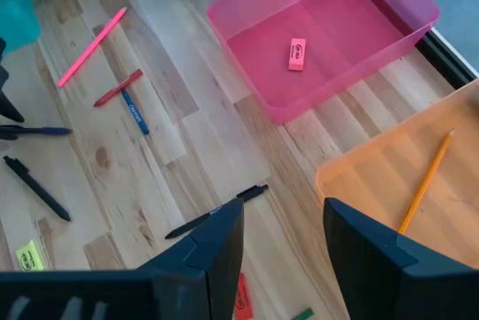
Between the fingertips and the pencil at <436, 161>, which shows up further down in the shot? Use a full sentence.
The fingertips are further down in the shot.

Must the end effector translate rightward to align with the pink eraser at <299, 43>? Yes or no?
Yes

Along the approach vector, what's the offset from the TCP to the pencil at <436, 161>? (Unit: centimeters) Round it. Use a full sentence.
Ignoring sideways offset, the pencil at <436, 161> is ahead of the fingertips along the gripper's axis by 25 centimeters.

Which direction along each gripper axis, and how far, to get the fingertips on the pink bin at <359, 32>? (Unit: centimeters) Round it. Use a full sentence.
Move 14 centimeters to the right, 9 centimeters up and 38 centimeters forward.

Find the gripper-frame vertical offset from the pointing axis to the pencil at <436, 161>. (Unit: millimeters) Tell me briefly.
Move the gripper 73 millimeters down.

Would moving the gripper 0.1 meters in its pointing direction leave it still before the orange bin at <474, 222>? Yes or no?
Yes

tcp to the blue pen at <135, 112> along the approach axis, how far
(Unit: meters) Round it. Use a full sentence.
In the pointing direction, the distance still to close between the jaws and the blue pen at <135, 112> is 0.32 meters.

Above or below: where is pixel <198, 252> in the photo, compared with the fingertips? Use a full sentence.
In the photo, pixel <198, 252> is below the fingertips.

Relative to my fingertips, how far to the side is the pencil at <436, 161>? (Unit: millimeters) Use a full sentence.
The off-center distance of the pencil at <436, 161> from the gripper centerline is 215 millimeters to the right.

